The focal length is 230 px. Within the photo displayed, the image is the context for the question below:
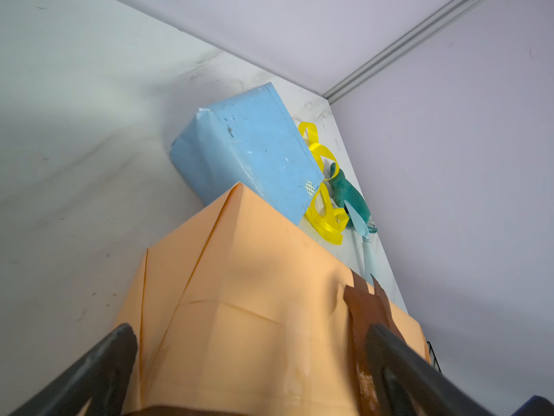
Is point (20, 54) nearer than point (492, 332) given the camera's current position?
Yes

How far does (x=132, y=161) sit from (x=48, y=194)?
0.223 ft

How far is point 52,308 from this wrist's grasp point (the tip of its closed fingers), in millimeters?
139

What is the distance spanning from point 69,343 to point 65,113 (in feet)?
0.523

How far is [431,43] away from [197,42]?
1.924 feet

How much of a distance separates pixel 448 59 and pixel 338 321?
0.706 meters

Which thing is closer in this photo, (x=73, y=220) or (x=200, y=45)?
(x=73, y=220)

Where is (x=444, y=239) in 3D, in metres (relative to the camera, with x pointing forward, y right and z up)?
(0.659, 0.434, -0.076)

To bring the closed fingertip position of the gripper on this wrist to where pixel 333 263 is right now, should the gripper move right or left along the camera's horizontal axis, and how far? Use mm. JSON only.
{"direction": "right", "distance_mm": 47}

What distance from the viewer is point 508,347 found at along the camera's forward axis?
2.057 ft

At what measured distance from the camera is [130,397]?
0.078m

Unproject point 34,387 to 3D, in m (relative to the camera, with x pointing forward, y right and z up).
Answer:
(0.120, -0.138, -0.096)

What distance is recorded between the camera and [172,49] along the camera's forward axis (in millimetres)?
279

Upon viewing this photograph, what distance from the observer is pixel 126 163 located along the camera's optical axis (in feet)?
0.643

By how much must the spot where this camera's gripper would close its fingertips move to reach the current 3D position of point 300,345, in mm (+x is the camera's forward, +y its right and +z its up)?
(14, 20, -10)

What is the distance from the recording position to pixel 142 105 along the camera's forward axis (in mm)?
225

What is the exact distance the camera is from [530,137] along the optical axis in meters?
0.546

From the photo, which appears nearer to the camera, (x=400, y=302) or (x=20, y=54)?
(x=20, y=54)

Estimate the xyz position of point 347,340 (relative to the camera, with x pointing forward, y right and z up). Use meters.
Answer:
(0.137, 0.039, -0.070)

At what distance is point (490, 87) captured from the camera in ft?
1.857

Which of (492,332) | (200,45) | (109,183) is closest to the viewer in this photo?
(109,183)

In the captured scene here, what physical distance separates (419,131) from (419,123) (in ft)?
0.063

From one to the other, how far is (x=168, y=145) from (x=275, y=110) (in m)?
0.124

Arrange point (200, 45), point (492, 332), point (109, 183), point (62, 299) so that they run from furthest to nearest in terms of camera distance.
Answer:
point (492, 332) → point (200, 45) → point (109, 183) → point (62, 299)

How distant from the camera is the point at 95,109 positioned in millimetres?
187

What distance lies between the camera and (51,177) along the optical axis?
151 mm

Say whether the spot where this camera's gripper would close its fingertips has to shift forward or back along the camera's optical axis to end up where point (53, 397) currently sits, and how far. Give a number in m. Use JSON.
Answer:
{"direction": "back", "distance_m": 0.044}
